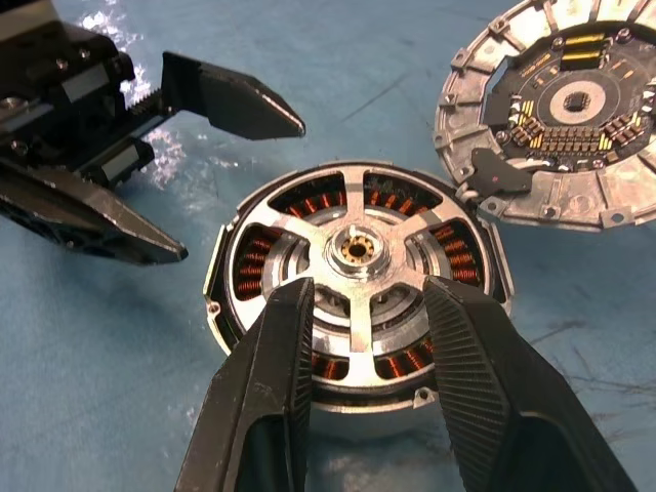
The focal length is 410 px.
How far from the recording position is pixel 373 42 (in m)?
0.294

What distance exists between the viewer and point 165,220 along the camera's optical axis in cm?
19.4

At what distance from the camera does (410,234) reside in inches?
4.66

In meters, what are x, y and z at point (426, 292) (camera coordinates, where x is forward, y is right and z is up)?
(0.097, 0.025, -0.011)

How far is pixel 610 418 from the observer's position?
0.126 metres

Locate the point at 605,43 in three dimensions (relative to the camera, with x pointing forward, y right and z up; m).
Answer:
(0.135, 0.095, 0.069)

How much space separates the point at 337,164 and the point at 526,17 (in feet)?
0.295

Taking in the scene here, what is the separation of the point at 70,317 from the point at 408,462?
14.3 centimetres

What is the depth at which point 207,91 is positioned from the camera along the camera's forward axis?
0.617ft

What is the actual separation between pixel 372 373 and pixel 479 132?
9.8 cm

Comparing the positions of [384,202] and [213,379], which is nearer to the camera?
[213,379]

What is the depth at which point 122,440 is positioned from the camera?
13.4cm

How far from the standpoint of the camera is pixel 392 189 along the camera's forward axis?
140mm

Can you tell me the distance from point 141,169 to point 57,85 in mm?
74

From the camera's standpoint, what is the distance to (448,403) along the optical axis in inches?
3.17

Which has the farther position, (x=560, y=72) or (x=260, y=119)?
(x=260, y=119)

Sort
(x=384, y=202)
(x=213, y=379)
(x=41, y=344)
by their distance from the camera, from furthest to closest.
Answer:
(x=41, y=344)
(x=384, y=202)
(x=213, y=379)

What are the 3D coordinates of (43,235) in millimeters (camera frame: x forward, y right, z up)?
(144, -101, 4)

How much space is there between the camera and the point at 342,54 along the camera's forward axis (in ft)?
0.938

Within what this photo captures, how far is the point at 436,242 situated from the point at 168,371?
106 millimetres

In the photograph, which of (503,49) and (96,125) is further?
(96,125)

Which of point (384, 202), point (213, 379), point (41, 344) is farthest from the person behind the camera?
point (41, 344)

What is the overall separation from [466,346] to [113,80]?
171mm
